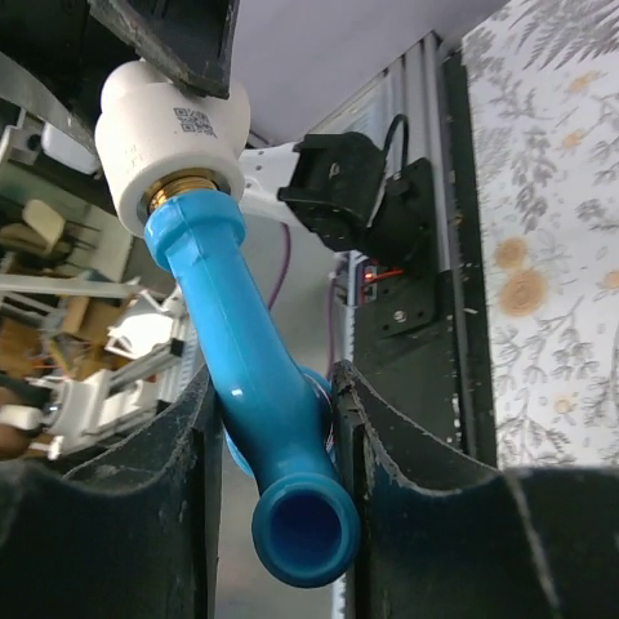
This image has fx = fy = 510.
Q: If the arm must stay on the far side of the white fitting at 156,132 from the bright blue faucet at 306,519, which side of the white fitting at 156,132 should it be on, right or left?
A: left
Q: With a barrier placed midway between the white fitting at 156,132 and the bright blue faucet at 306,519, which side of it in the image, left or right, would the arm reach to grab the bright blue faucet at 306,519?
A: right
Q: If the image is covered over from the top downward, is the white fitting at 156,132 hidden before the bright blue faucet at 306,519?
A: yes
